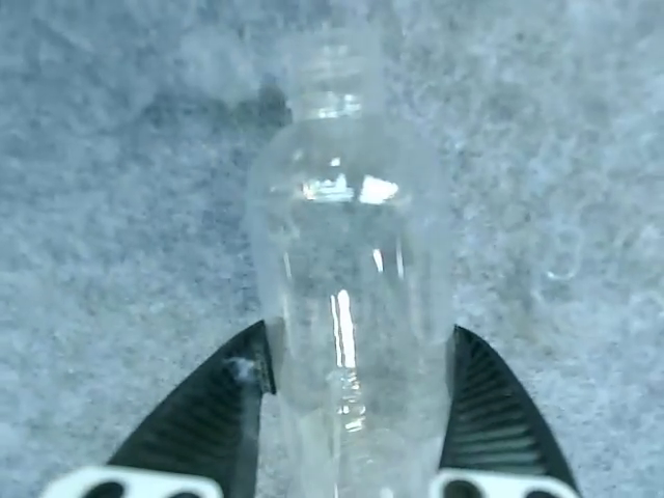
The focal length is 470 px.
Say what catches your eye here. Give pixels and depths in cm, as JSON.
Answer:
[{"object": "bottle", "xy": [354, 270], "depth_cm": 11.5}]

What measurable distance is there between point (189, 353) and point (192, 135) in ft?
0.207

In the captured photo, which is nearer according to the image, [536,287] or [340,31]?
[340,31]

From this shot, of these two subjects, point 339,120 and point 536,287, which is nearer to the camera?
point 339,120

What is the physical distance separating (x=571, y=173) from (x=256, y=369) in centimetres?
8.6

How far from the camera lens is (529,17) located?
0.099m

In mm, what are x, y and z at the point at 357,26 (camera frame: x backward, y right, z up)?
(-100, 3, 48)

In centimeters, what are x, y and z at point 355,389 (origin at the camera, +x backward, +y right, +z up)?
(-12.8, 0.3, -3.8)

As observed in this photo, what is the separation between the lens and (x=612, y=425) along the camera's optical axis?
0.142 metres

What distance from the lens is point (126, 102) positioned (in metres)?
0.108

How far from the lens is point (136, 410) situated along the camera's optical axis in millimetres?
145

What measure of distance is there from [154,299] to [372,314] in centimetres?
6.0

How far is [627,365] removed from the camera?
13.3 cm

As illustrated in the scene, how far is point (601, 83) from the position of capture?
4.07 inches

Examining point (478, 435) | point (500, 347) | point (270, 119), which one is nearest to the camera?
point (478, 435)

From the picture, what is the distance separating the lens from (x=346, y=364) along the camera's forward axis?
0.125 metres

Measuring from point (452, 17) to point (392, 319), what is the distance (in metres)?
0.071

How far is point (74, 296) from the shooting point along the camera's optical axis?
12.9 cm
